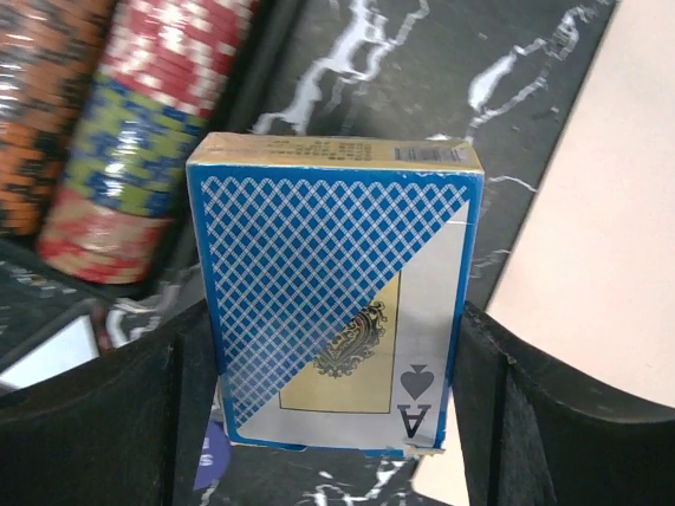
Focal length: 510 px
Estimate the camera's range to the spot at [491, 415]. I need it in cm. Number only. 9.7
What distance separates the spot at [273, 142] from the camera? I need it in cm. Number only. 12.2
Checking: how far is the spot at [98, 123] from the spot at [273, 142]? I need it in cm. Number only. 8.5
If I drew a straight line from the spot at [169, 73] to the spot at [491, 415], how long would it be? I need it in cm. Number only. 14.2
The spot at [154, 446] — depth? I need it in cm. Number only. 9.5
